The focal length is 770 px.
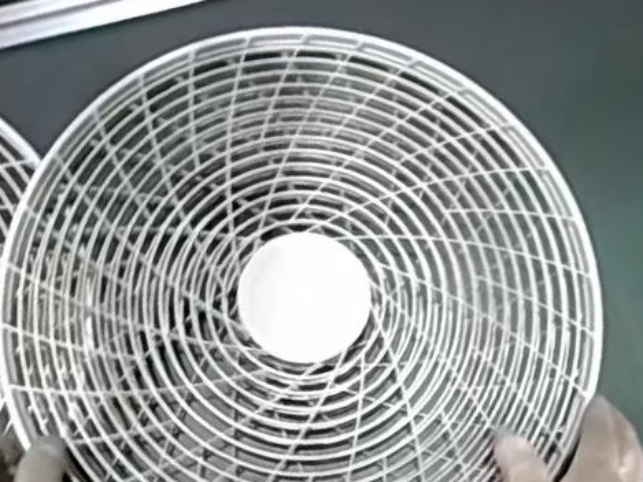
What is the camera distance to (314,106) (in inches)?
25.64

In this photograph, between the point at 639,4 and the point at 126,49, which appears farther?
the point at 639,4

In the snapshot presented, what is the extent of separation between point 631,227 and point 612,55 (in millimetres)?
193

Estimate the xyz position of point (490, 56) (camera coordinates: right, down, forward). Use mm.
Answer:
(184, -198, 874)

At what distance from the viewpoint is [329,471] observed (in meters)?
0.56

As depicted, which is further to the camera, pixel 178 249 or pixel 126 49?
pixel 126 49

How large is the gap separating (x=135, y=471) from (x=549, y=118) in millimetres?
612

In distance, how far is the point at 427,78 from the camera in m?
0.67

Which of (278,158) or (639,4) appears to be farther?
(639,4)

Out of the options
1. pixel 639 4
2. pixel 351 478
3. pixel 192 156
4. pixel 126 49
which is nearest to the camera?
pixel 351 478

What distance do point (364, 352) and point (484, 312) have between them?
0.10 meters

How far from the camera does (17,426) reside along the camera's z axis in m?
0.55

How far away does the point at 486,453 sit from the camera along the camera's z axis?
0.56 meters

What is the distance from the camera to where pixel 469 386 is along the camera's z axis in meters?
0.57

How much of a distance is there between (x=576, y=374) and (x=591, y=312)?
5.1 centimetres

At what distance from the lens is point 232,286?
59.2cm

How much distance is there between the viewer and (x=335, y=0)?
2.632 feet

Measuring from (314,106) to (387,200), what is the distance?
10.1 centimetres

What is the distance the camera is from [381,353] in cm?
58.1

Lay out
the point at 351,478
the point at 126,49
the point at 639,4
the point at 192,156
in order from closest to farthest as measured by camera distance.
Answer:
the point at 351,478, the point at 192,156, the point at 126,49, the point at 639,4

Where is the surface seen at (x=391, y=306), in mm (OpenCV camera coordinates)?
(54, 51, 590)

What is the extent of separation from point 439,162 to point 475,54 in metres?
0.28

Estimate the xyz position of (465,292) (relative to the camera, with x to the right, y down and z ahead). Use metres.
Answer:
(0.112, 0.042, 0.602)
